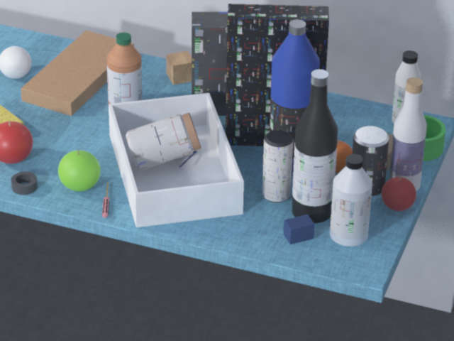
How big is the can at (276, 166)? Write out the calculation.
True span: about 13.9 cm
Edge pixels: (276, 202), (278, 130)
Span in pixels = sqrt((278 - 276)^2 + (202 - 130)^2) = 72 px
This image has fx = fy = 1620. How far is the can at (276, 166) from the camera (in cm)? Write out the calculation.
Depth = focal length * true span / span in pixels = 1620 * 13.9 / 72 = 312.8 cm
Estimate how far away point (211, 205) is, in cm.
297.6
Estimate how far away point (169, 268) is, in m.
3.875
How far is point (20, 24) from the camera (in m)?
3.726
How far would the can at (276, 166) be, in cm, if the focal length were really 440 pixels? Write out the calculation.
Depth = focal length * true span / span in pixels = 440 * 13.9 / 72 = 84.9 cm
